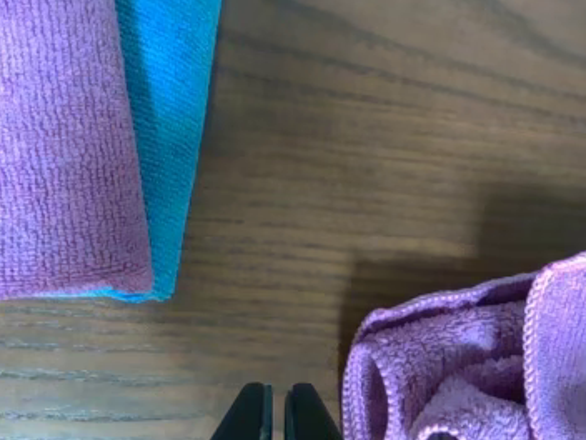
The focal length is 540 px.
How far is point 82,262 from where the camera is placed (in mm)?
145

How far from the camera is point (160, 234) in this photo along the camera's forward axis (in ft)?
0.565

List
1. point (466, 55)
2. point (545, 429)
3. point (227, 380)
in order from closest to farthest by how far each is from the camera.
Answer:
point (545, 429) → point (227, 380) → point (466, 55)

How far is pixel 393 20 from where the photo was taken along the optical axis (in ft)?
0.759

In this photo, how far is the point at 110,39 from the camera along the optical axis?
0.155 metres

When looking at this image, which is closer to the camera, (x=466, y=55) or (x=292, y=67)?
(x=292, y=67)

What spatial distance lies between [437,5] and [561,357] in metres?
0.153

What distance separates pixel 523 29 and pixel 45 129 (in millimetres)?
210

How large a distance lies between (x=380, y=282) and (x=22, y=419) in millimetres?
137

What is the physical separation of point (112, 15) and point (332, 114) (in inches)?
3.69

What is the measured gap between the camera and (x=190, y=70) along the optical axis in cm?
18.0

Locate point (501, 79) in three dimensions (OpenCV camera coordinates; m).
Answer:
(0.092, -0.062, 0.241)

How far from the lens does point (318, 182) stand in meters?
0.214

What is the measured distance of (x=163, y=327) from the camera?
19.2 cm

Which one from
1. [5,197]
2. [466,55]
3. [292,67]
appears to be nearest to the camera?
[5,197]

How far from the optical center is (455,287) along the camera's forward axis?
22.2 cm

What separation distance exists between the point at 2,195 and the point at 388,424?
132 millimetres

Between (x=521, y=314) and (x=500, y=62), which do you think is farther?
(x=500, y=62)

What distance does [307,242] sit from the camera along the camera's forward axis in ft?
0.686

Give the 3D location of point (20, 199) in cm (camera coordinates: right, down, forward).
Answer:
(-7.1, -0.5, 13.8)

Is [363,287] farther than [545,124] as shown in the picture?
No

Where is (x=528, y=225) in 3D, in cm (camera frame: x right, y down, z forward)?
(10.0, 0.2, 23.4)
